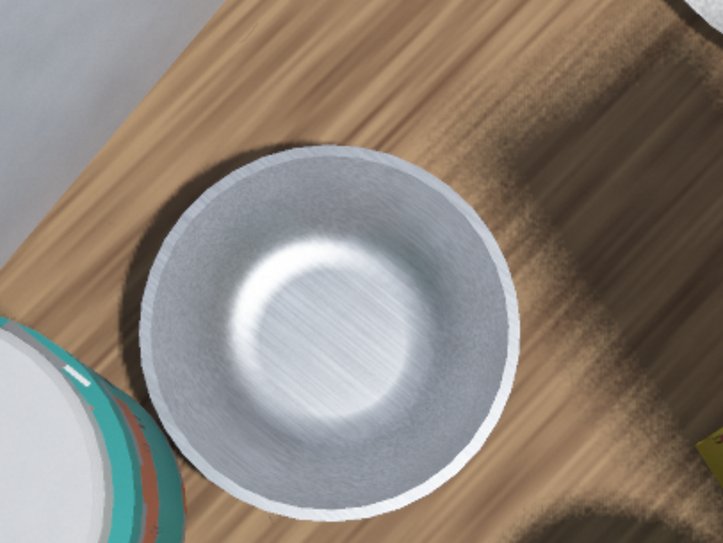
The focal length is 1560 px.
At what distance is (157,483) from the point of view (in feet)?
1.23

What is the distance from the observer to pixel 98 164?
1.490 ft

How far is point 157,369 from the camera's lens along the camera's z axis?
0.42 m

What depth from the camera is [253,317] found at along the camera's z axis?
17.39 inches

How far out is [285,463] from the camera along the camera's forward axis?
0.43 meters

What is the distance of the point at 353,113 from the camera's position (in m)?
0.46

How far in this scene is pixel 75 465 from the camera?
314 mm

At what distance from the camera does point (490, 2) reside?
46.3 cm
